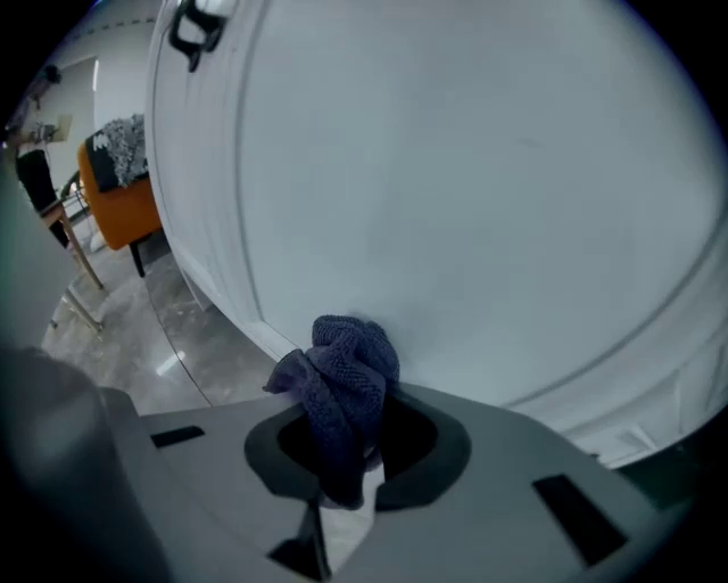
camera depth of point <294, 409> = 6.7cm
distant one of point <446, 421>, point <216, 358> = Point <216, 358>
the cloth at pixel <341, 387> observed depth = 7.7cm
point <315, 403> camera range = 7.0cm
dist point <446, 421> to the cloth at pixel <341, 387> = 5.0cm
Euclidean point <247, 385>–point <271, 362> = 7.5cm
